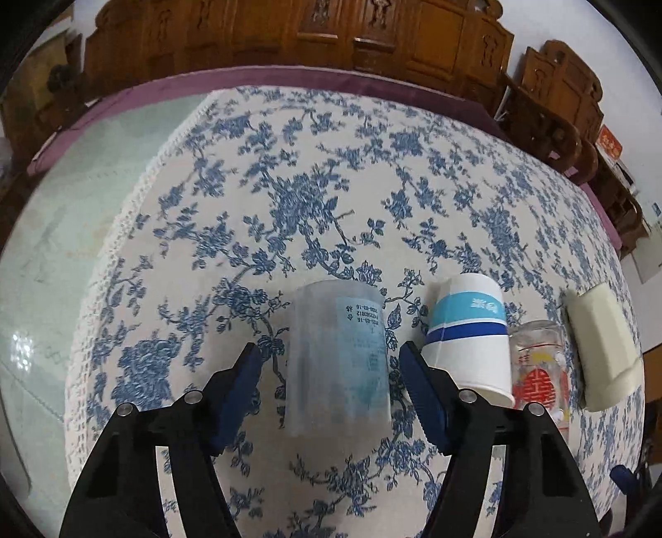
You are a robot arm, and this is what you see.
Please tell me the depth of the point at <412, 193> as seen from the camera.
I'd say 25.3 cm.
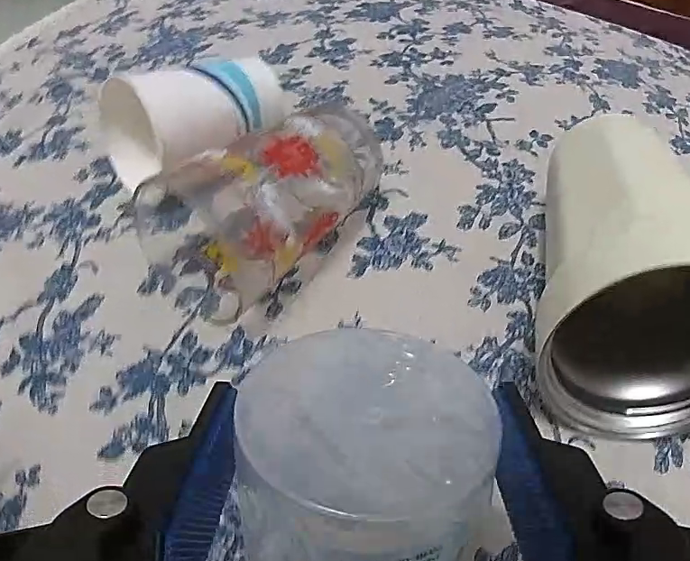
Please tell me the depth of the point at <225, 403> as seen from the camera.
I'd say 11.0 cm.
